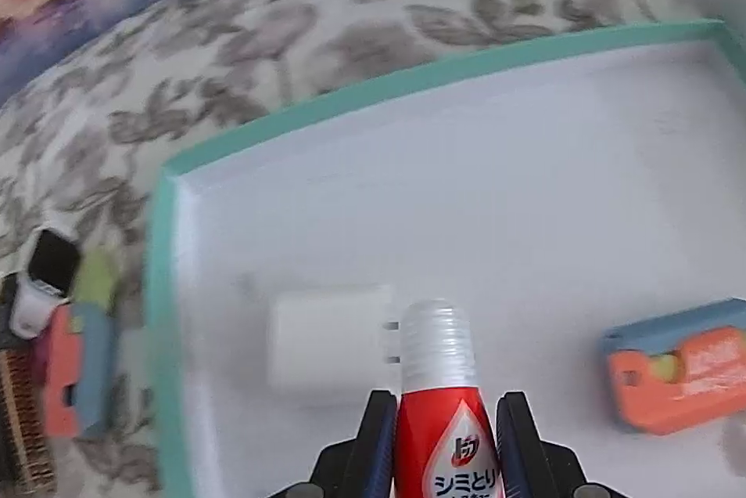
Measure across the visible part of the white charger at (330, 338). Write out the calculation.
Real size ~ 4.0 cm
Endpoints: (326, 290), (336, 402)
Size in the image = sqrt((336 - 326)**2 + (402 - 290)**2) = 112 px
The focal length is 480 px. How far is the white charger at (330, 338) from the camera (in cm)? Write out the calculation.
Distance = focal length * real size / size in the image = 480 * 4.0 / 112 = 17.1 cm
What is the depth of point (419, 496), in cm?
10.4
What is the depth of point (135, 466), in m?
0.184
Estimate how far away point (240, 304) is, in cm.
20.2
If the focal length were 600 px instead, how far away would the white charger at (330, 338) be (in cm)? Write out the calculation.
Distance = focal length * real size / size in the image = 600 * 4.0 / 112 = 21.4 cm
